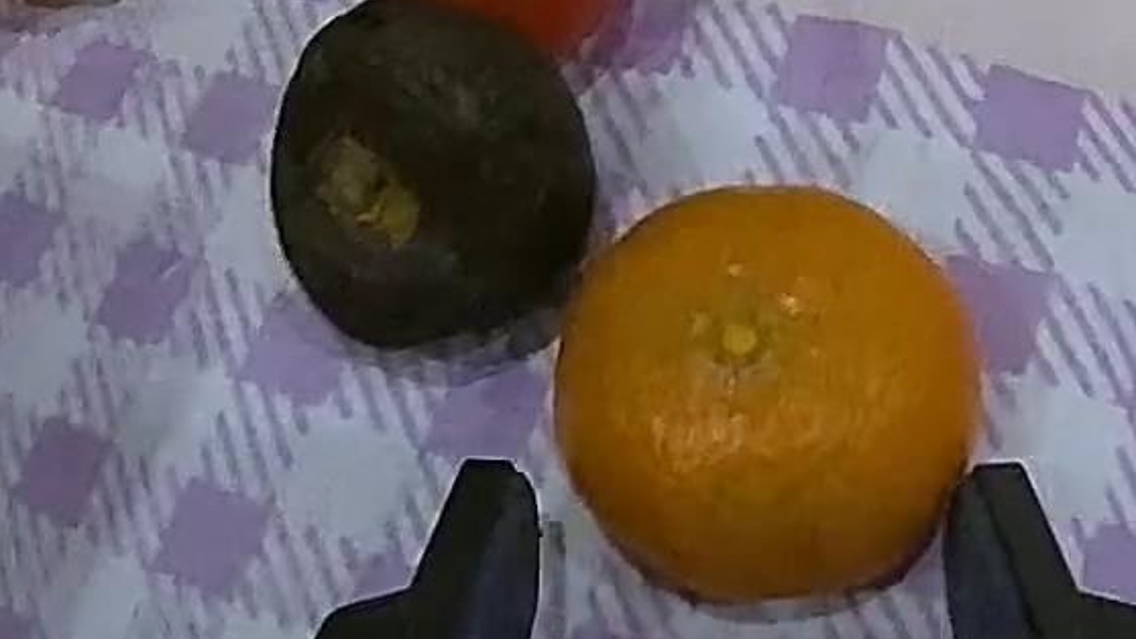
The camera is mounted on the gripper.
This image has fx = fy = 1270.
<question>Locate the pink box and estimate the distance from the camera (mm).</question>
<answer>Not in the image</answer>
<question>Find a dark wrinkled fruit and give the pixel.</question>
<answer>(430,165)</answer>
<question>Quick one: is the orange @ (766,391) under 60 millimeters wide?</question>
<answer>Yes</answer>
